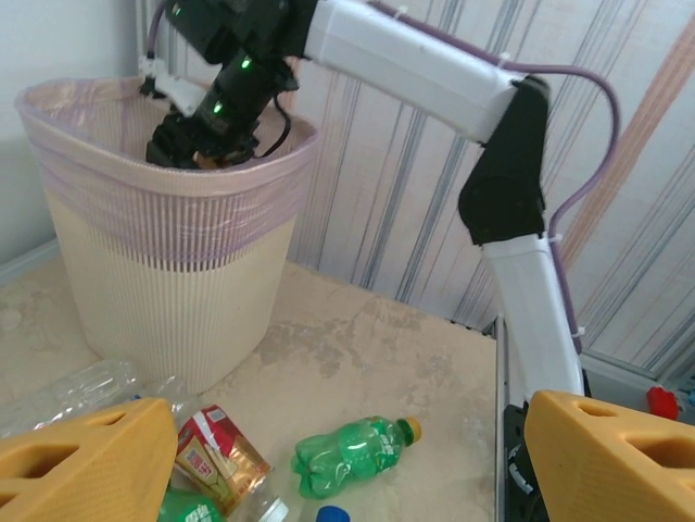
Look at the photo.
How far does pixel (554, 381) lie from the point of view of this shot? 42 cm.
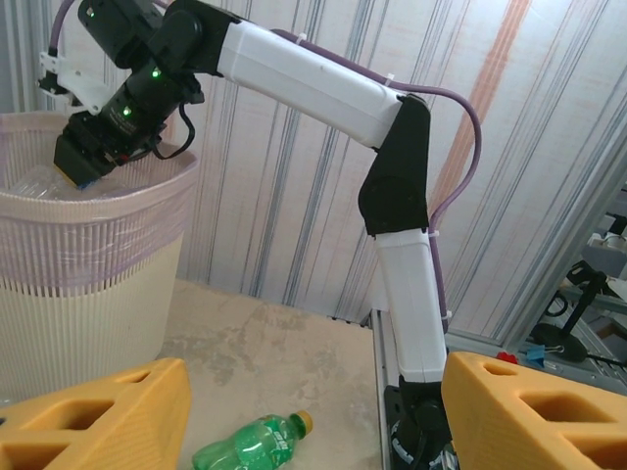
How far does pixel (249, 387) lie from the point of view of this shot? 56 cm.
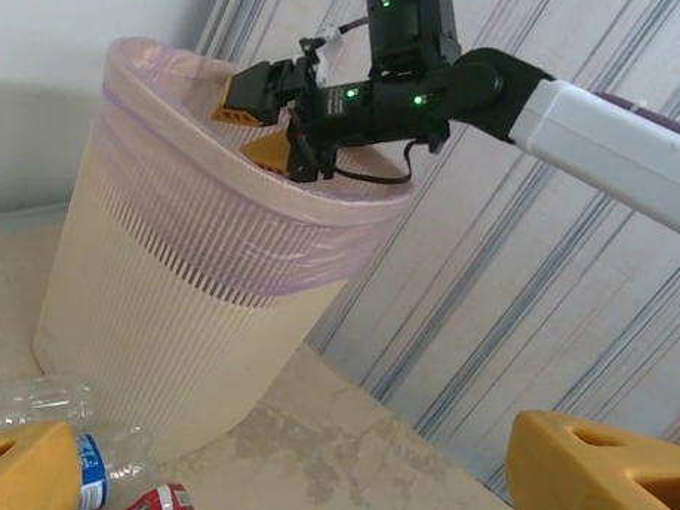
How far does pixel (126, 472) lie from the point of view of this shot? 42 cm.
